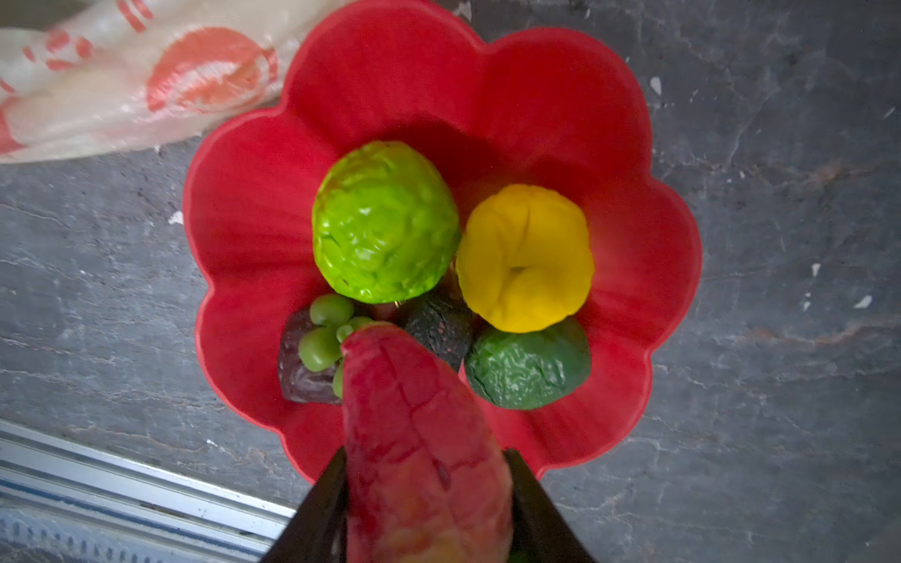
If you're looking at the yellow lemon in the image and want to look at the bumpy lime-green fruit at pixel column 385, row 224 next, which way do you shift your gaze, left or right?
Answer:
Left
Relative to the red strawberry at pixel column 419, row 428, does the bumpy lime-green fruit at pixel column 385, row 224 belong to the background or the foreground of the shot?
Answer:
The background
If a robot cleared objects in order of distance from the camera, nearest first, would the red strawberry at pixel column 419, row 428 be cleared before the green avocado?
Answer:
Yes
From the camera's view, is it untrue that the bumpy lime-green fruit at pixel column 385, row 224 is not to the left of the yellow lemon?
Answer:
Yes
